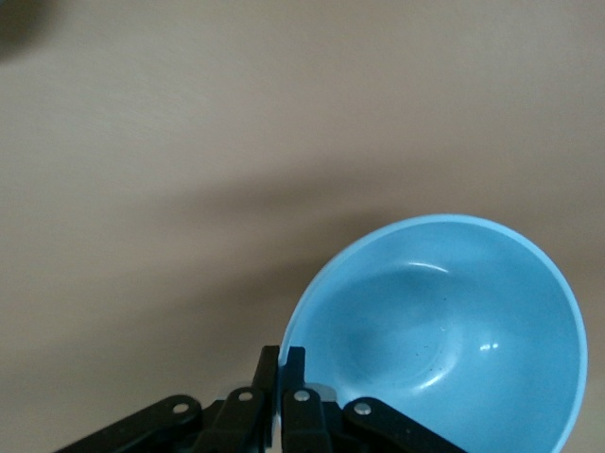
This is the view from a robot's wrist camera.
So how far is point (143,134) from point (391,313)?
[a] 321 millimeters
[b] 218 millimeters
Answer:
b
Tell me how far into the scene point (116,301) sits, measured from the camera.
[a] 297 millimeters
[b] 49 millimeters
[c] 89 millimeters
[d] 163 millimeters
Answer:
a
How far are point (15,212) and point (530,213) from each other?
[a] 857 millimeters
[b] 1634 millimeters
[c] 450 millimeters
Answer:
c
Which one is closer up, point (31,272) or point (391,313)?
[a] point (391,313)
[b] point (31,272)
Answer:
a
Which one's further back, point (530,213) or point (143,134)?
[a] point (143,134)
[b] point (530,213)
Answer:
b
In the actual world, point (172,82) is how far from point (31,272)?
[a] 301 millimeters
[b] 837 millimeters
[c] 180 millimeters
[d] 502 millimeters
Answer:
c
